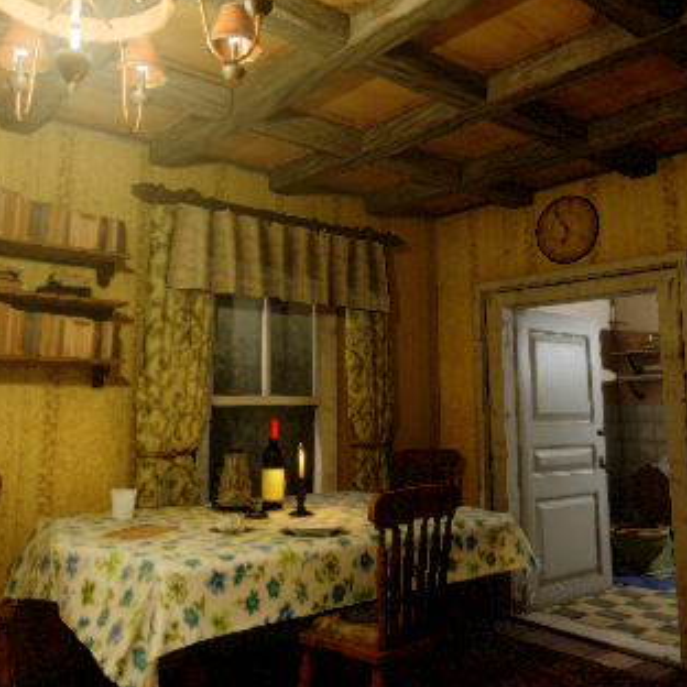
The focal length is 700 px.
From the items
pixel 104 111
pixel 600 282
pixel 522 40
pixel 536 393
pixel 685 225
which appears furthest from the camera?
pixel 536 393

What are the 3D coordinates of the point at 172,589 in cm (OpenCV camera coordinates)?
(-58, 81, 239)

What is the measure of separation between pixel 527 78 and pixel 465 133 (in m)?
0.85

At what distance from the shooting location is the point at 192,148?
3759 mm

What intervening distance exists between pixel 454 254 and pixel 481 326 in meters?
0.65

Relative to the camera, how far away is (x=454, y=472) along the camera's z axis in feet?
17.5

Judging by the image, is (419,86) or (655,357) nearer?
(419,86)

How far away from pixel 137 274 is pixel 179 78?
3.93ft

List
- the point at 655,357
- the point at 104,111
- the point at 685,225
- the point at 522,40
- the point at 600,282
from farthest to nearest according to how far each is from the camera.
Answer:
1. the point at 655,357
2. the point at 600,282
3. the point at 685,225
4. the point at 104,111
5. the point at 522,40

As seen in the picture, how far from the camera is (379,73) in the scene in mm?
2945

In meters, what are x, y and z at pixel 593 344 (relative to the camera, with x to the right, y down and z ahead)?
(2.00, -0.02, 5.80)

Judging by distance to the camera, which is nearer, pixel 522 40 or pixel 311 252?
pixel 522 40

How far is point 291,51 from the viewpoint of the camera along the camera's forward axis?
2962 millimetres

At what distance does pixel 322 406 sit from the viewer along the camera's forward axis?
4.72 meters

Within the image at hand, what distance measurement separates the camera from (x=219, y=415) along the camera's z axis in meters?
4.27

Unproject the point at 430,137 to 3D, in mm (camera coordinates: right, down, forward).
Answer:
(448, -1087, 3646)

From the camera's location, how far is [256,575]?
2625mm

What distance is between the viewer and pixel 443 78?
3.04 metres

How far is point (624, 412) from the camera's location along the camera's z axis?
7194mm

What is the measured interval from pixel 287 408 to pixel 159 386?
1.07m

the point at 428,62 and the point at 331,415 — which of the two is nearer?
the point at 428,62

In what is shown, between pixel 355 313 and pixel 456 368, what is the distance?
107cm

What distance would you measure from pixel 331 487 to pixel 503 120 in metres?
2.55
